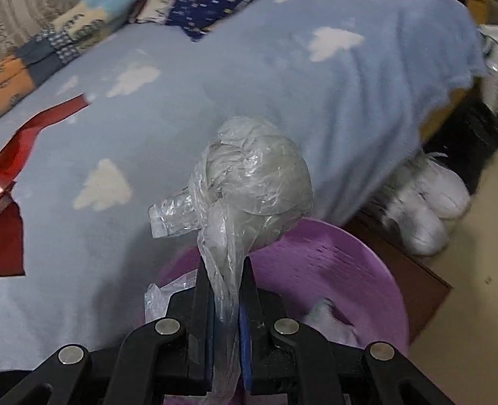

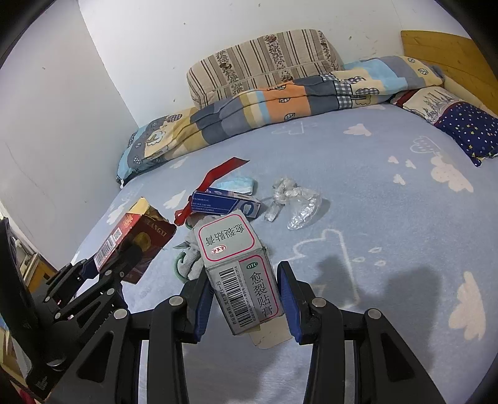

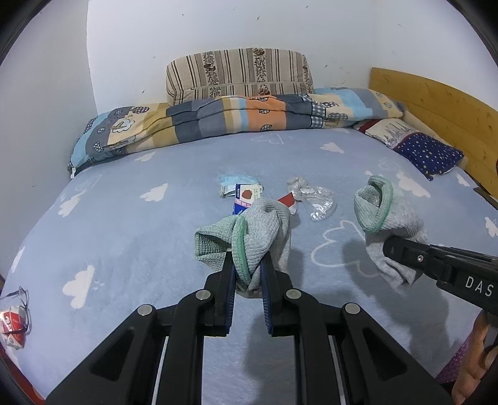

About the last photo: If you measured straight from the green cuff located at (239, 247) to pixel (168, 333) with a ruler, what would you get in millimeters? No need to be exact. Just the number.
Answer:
61
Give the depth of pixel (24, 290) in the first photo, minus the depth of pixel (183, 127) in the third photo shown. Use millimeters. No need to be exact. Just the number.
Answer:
-409
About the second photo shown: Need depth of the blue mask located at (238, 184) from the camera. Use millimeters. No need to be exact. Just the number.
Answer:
419
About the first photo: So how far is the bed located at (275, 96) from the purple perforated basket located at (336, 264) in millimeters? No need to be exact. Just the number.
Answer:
221
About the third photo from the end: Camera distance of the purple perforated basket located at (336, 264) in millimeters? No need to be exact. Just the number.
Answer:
263
